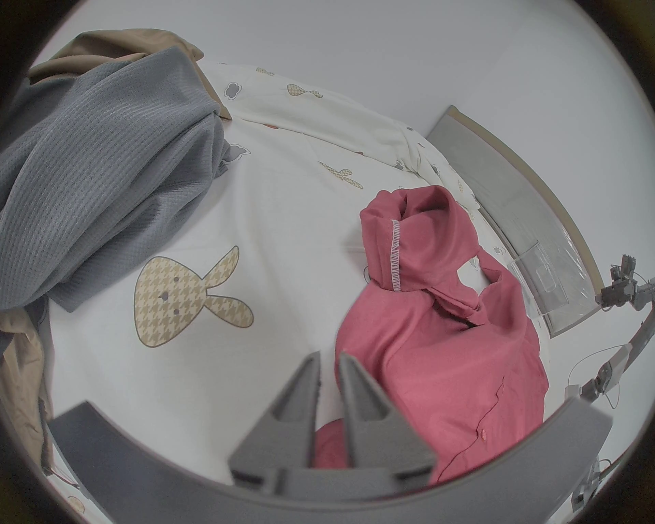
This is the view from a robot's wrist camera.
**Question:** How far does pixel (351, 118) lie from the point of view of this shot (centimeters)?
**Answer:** roughly 35 cm

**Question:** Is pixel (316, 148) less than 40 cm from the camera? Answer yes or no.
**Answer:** yes

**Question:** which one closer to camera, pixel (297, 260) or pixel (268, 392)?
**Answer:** pixel (268, 392)

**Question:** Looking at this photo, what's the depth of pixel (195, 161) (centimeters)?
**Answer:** roughly 10 cm

